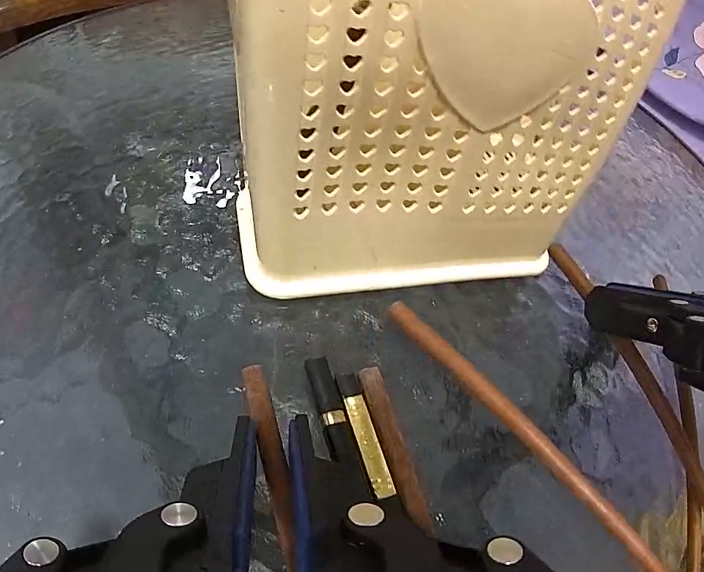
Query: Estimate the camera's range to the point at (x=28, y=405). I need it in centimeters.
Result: 11.7 centimeters.
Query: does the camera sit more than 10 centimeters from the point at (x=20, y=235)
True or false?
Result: True.
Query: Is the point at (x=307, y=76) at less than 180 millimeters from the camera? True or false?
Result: True.
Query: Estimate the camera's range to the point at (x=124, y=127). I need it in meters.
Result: 0.224 meters.
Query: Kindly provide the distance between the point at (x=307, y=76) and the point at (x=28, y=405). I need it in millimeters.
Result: 132 millimeters.
